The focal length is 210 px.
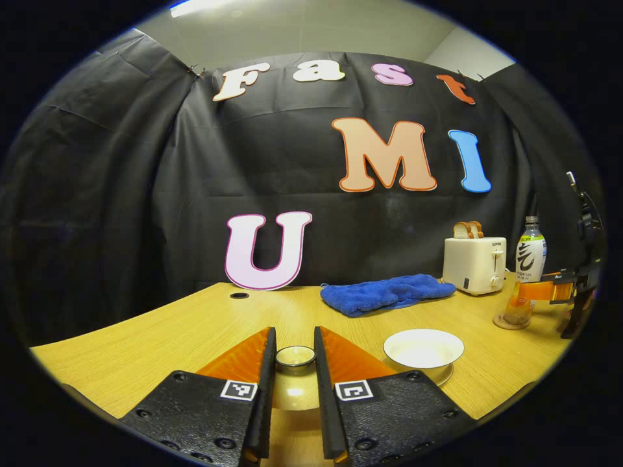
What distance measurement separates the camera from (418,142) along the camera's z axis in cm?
63.8

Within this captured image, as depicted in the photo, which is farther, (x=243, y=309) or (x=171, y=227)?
(x=171, y=227)

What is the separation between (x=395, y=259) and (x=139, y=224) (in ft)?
2.753

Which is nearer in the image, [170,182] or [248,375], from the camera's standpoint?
[248,375]

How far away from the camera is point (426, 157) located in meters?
0.637

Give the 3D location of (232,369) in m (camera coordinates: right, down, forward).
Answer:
(-0.038, 0.078, 0.078)

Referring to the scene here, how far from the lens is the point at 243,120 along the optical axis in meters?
0.700

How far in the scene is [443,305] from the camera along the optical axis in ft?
1.239

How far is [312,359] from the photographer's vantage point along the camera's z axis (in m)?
0.106

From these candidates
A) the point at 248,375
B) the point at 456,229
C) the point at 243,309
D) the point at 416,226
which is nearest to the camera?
the point at 248,375

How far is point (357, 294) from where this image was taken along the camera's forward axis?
0.419 meters

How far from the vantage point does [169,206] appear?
56.7 cm

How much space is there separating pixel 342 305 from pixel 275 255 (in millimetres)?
348

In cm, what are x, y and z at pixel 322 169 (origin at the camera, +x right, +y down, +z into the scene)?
(3.9, -24.7, 67.8)

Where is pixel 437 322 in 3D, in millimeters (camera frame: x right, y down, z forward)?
(235, 181, 298)

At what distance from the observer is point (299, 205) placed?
26.91 inches

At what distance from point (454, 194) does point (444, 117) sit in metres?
0.402

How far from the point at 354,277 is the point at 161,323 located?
57.4cm

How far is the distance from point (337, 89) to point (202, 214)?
80.4 cm

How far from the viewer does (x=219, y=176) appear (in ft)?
2.236

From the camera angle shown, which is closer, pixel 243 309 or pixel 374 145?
pixel 243 309

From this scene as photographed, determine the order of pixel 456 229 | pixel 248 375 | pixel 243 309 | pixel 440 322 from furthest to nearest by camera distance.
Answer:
1. pixel 456 229
2. pixel 243 309
3. pixel 440 322
4. pixel 248 375

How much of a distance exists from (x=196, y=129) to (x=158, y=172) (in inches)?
11.03
